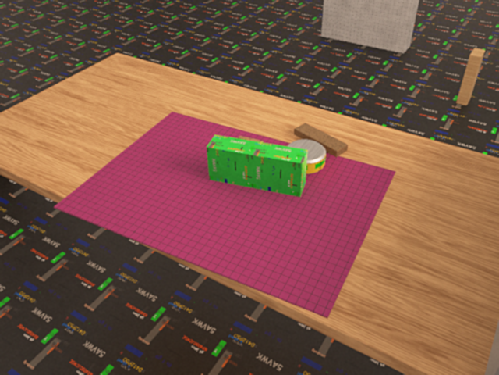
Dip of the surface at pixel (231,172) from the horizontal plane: 90°
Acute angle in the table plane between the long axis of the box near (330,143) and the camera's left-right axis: 48°
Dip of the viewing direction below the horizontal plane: 39°
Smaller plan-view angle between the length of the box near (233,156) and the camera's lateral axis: 18°
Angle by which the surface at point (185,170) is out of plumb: 90°
